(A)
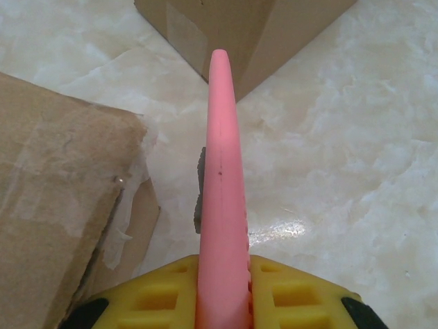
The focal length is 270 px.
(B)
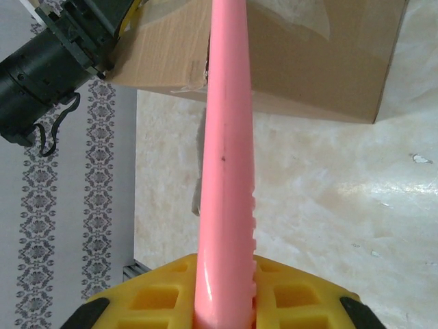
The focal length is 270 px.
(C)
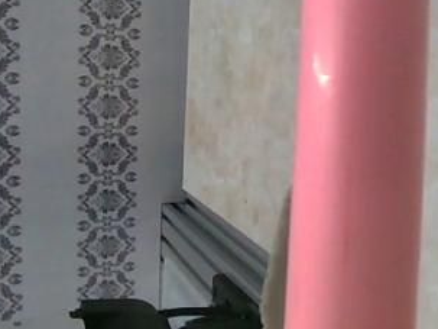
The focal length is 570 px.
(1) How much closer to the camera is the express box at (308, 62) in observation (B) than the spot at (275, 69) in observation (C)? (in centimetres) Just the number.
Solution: 29
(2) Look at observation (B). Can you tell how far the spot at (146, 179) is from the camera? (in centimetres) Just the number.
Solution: 63
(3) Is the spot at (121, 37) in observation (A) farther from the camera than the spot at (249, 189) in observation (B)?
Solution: Yes.
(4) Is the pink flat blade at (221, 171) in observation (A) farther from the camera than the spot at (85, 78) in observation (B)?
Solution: No.
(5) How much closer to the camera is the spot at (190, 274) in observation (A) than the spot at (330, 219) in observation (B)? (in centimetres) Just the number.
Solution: 17
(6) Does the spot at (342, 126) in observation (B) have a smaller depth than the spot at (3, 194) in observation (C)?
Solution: Yes.
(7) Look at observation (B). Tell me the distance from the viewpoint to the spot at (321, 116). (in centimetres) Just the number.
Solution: 23
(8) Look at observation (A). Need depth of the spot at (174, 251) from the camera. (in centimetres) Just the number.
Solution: 21
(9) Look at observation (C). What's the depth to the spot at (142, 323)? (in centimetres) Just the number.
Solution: 43
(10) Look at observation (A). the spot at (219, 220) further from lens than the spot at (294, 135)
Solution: No.
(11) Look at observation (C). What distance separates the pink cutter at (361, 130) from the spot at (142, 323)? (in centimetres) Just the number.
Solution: 40
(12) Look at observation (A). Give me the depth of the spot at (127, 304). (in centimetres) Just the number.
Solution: 6
